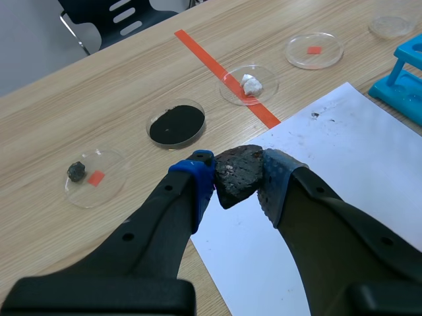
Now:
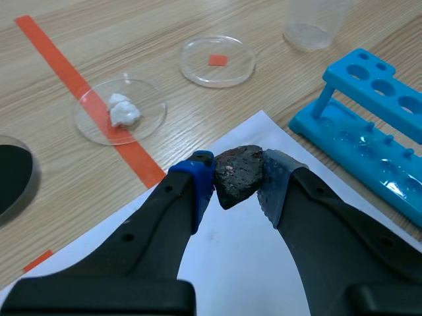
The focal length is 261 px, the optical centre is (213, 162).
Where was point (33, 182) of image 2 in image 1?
[204, 124]
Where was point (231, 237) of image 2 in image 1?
[323, 157]
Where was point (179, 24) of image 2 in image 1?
[284, 26]
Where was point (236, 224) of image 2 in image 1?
[327, 150]
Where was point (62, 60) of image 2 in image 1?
[207, 56]
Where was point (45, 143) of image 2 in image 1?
[205, 104]
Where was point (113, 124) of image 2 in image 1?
[245, 93]
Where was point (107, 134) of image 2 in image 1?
[241, 99]
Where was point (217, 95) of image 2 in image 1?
[313, 74]
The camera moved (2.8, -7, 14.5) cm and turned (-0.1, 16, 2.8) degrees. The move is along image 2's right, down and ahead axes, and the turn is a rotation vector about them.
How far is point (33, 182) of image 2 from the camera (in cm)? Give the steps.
Match in image 1: (204, 124)
Lens distortion: small
With the camera's turn undone = (204, 124) rotated by (0.1, -16, -2.8) degrees = (126, 124)
Disparity in x = 126 - 33 = 93 px
Pixels from centre = 126 - 213 = -87 px
Depth = (focal length * move right - pixels from centre * move ahead) / disparity = (261 * 2.8 - (-87) * 14.5) / 93 = (730.8 - (-1261.5)) / 93 = 1992.3 / 93 = 21.4 cm
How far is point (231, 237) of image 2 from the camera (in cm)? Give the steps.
Match in image 1: (323, 157)
Lens distortion: small
With the camera's turn undone = (323, 157) rotated by (0.1, -16, -2.8) degrees = (244, 154)
Disparity in y = 154 - 237 = -83 px
Pixels from centre = 154 - 162 = -8 px
Depth = (focal length * move down - pixels from centre * move ahead) / disparity = (261 * (-7) - (-8) * 14.5) / (-83) = (-1827 - (-116)) / (-83) = -1711 / (-83) = 20.6 cm
